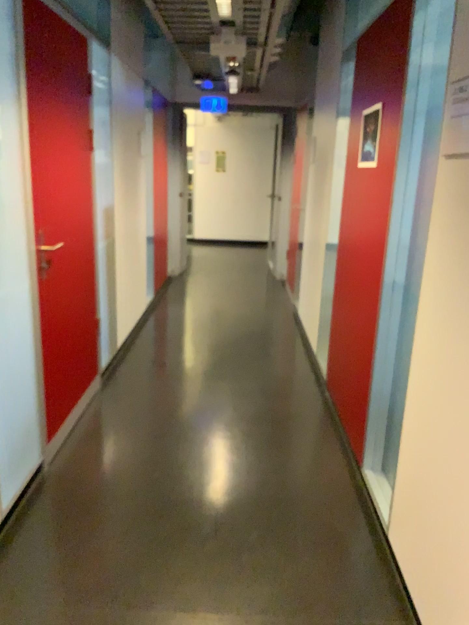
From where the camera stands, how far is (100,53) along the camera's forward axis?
299 cm

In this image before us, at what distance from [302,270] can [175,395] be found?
76.3 inches

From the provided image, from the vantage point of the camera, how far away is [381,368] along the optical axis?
2374 mm

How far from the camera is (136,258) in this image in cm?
446

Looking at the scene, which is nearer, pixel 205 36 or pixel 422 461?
pixel 422 461

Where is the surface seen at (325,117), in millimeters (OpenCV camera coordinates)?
(746, -1613, 4336)

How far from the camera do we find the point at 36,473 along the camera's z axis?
2.43 metres

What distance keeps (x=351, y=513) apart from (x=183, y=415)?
1.19 meters

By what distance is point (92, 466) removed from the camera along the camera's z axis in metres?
2.56

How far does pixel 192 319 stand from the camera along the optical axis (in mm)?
4962

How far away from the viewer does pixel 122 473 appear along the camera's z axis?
2.51 meters

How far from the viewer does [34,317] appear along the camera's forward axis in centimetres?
220

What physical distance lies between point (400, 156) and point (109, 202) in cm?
199

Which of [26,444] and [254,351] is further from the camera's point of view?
[254,351]

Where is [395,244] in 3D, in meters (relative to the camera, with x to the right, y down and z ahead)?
(0.68, -0.29, 2.21)

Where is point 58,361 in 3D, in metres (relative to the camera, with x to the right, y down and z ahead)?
(-0.87, 0.24, 2.61)

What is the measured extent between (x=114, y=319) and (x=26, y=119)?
2019mm

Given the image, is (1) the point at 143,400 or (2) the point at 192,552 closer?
(2) the point at 192,552

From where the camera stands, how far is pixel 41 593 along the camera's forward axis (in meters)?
1.82

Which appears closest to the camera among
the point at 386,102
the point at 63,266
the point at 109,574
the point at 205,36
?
the point at 109,574

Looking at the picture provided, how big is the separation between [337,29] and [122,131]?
185 cm

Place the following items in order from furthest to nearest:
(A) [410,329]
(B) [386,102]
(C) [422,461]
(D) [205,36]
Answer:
1. (D) [205,36]
2. (B) [386,102]
3. (A) [410,329]
4. (C) [422,461]

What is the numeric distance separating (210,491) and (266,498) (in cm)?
26
